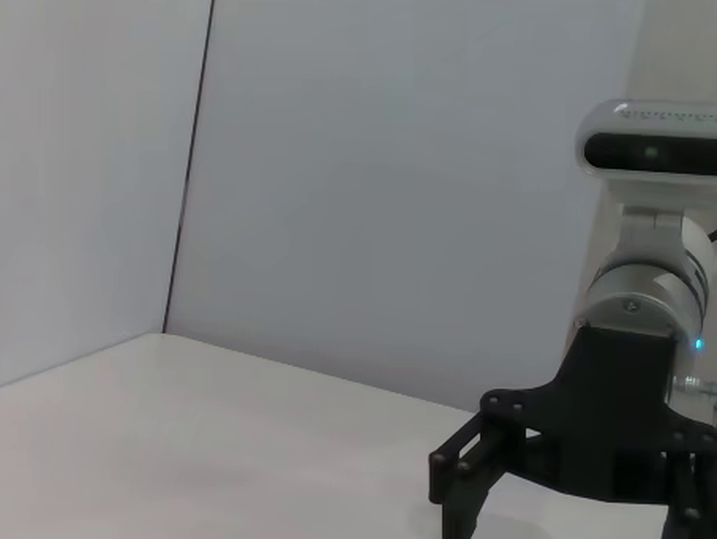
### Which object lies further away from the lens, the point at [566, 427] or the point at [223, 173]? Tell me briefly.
The more distant is the point at [223, 173].

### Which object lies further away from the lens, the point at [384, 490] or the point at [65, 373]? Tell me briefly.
The more distant is the point at [65, 373].

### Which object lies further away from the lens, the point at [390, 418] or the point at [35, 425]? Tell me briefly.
The more distant is the point at [390, 418].

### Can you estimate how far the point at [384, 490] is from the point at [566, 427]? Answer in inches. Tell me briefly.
Estimated: 12.0 inches.

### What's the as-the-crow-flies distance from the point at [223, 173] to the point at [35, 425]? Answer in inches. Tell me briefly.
Somewhere around 11.7 inches.

